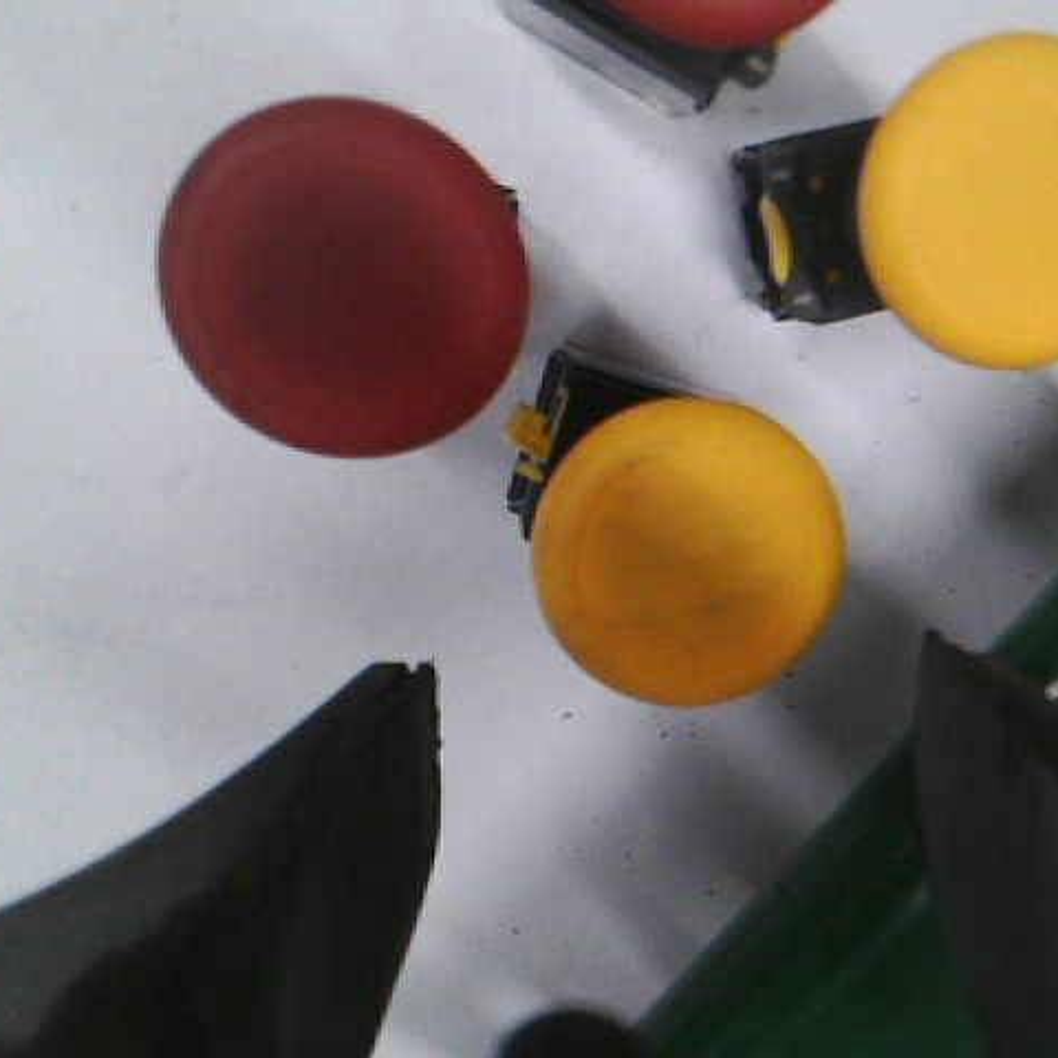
### Which object has less sideways clearance from the picture's left border, the red button @ (344, 265) or the yellow button @ (1015, 177)?
A) the red button B) the yellow button
A) the red button

### For someone facing the lens head-on, which arm, left or right, could reach the red button @ (344, 265) without crossing their body?
A) right B) left
A) right

